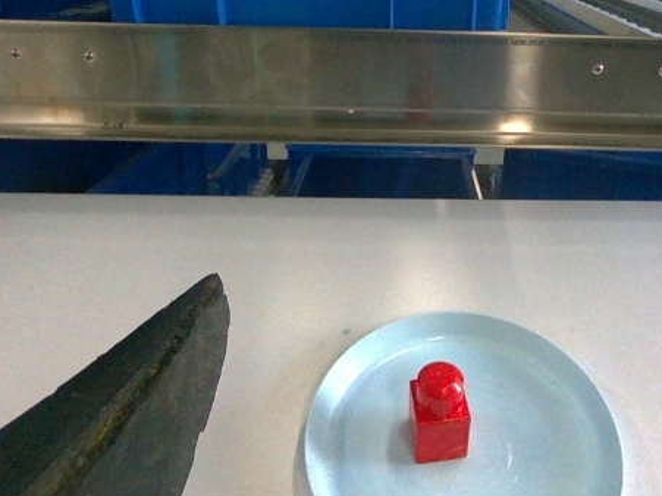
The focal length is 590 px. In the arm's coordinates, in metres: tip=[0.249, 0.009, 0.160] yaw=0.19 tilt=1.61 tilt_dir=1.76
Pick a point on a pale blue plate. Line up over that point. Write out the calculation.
Pale blue plate: pixel (555, 432)
Spot straight below the gripper: below the image
Gap right in the image ≈ 0.078 m
Gap up in the image ≈ 0.161 m
Image right, in the arm's axes = (cos(yaw), sin(yaw)) = (cos(0.19), sin(0.19)) = (0.982, 0.189)
Image up, in the arm's axes = (-sin(yaw), cos(yaw)) = (-0.189, 0.982)
Move = gap right · image right + gap up · image up = 0.078 · (0.982, 0.189) + 0.161 · (-0.189, 0.982) = (0.046, 0.173) m
Target = tip + move = (0.249, 0.009) + (0.046, 0.173) = (0.295, 0.182) m
Length of the move = √(0.046² + 0.173²) = 0.179 m
Lined up already (within 0.02 m)? 0.179 ≥ 0.02, so no
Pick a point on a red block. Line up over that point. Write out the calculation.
Red block: pixel (442, 413)
Spot straight below the gripper: below the image
Gap right in the image ≈ 0.007 m
Gap up in the image ≈ 0.144 m
Image right, in the arm's axes = (cos(yaw), sin(yaw)) = (cos(0.19), sin(0.19)) = (0.982, 0.189)
Image up, in the arm's axes = (-sin(yaw), cos(yaw)) = (-0.189, 0.982)
Move = gap right · image right + gap up · image up = 0.007 · (0.982, 0.189) + 0.144 · (-0.189, 0.982) = (-0.020, 0.143) m
Target = tip + move = (0.249, 0.009) + (-0.020, 0.143) = (0.229, 0.152) m
Length of the move = √((-0.020)² + 0.143²) = 0.144 m
Lined up already (within 0.02 m)? 0.144 ≥ 0.02, so no
